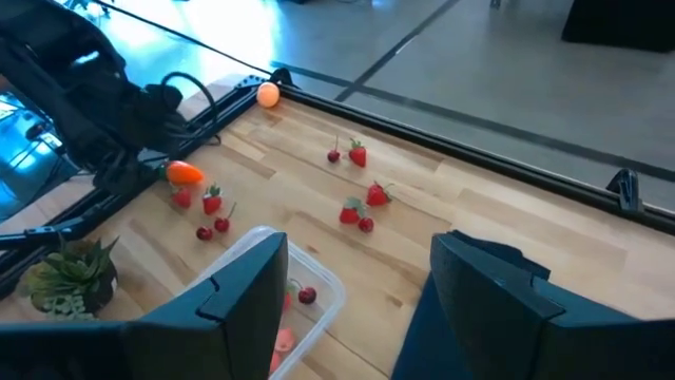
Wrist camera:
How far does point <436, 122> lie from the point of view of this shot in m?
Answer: About 2.02 meters.
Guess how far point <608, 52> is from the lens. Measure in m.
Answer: About 2.21 meters.
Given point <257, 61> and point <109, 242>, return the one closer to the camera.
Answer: Point <109, 242>.
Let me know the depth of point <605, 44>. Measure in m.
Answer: About 2.25 meters.
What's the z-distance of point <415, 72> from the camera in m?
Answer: About 2.40 meters.
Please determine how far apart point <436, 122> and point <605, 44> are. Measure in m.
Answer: About 1.34 meters.
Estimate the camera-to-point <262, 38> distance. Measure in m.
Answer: About 3.14 meters.
